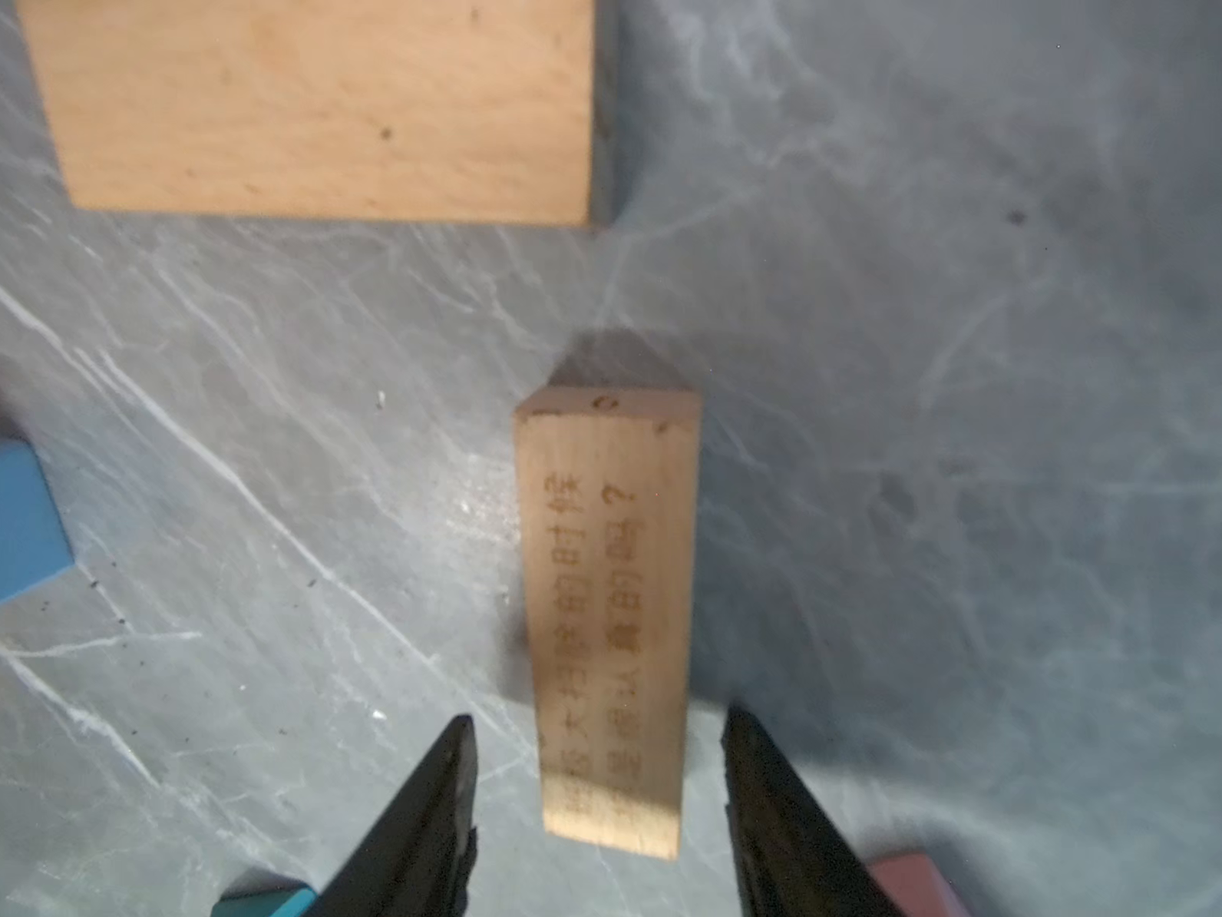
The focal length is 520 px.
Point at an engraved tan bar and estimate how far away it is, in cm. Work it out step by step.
Pixel: (608, 607)
Edge pixels: (524, 621), (691, 621)
Span in pixels = 691 - 524 = 167 px
Real span: about 2.5 cm
Depth = focal length * real span / span in pixels = 520 * 2.5 / 167 = 7.8 cm
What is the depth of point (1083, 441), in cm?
6.9
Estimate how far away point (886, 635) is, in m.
0.084
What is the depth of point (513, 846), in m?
0.120
